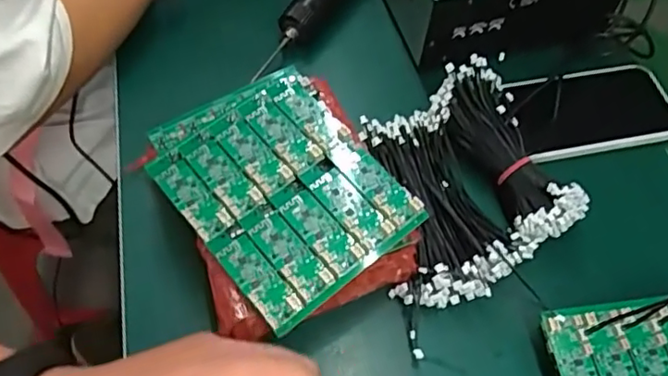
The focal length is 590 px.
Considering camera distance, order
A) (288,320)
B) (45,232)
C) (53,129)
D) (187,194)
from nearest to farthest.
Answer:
1. (288,320)
2. (187,194)
3. (53,129)
4. (45,232)

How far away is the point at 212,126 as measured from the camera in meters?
0.407

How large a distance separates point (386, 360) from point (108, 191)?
388 mm

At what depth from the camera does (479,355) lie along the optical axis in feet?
1.280

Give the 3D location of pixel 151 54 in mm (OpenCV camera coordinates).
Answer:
(-160, -117, 515)

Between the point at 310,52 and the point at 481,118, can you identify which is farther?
the point at 310,52

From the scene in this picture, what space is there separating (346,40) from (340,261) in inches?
10.35

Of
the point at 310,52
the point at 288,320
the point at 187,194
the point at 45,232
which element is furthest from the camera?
the point at 45,232

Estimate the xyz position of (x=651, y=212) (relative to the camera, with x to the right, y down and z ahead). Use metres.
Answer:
(0.244, 0.019, 0.452)

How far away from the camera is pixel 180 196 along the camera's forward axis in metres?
0.377

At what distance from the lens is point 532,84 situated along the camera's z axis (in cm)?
49.1

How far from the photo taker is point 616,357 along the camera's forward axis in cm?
36.2

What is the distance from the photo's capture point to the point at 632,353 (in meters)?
0.363

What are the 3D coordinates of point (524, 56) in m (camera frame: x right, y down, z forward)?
(0.168, -0.116, 0.518)

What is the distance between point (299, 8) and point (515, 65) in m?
0.196

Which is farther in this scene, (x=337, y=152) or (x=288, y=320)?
(x=337, y=152)

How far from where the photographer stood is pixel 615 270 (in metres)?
0.430

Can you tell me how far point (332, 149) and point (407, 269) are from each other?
94mm

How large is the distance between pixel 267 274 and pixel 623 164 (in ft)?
1.002

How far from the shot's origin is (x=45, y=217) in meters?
0.653

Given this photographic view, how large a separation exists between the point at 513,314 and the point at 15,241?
2.092ft

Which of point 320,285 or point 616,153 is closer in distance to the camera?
point 320,285

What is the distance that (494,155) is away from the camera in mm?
430
